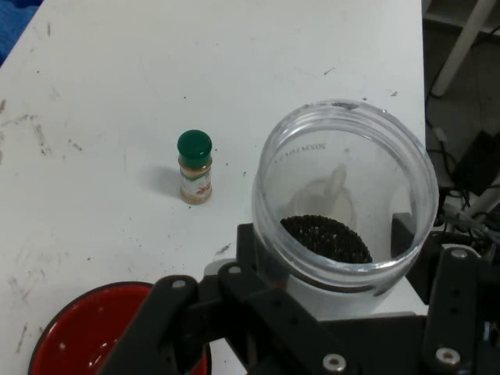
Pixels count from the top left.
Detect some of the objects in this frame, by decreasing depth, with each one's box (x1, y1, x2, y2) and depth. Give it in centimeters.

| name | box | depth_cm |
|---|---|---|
| spice bottle | [177, 130, 212, 205] | 48.9 |
| red bowl | [28, 282, 210, 375] | 44.3 |

